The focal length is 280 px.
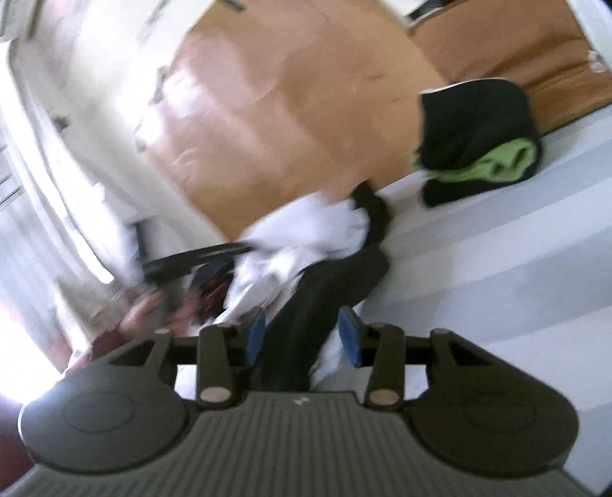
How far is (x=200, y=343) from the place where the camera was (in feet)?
0.266

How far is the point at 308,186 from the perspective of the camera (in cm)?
64.1

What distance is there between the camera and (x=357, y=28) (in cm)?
37.8

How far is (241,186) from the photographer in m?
0.715

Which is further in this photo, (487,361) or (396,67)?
(396,67)

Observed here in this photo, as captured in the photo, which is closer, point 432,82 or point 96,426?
point 96,426

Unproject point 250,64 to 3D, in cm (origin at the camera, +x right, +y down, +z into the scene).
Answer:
(-11.9, -41.0, 49.1)

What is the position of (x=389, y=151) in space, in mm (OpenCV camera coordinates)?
(162, -208, 513)

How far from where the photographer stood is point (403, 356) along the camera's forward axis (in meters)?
0.076

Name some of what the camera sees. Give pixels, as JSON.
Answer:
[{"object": "dark garment", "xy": [337, 276]}]

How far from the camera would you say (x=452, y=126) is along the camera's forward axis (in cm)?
29.0

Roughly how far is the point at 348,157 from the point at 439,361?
545 mm

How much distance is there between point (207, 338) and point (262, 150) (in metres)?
0.610

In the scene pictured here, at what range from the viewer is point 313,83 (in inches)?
19.01

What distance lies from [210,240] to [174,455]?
37.57 inches

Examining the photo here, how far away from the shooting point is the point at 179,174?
76.7cm

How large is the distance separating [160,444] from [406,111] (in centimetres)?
54.9

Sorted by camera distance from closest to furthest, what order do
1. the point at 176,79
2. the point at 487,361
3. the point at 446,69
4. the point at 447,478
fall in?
1. the point at 447,478
2. the point at 487,361
3. the point at 446,69
4. the point at 176,79
